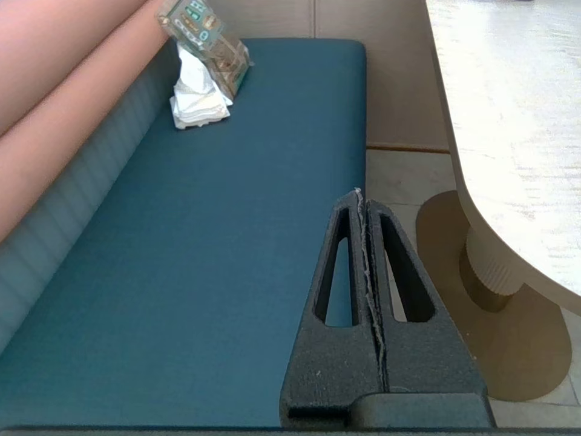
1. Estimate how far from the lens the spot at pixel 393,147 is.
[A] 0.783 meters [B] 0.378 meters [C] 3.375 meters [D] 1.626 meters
[D] 1.626 meters
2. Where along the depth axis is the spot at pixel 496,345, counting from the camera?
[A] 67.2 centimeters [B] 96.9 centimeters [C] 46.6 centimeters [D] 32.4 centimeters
[B] 96.9 centimeters
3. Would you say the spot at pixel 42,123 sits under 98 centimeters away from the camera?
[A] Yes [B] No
[A] Yes
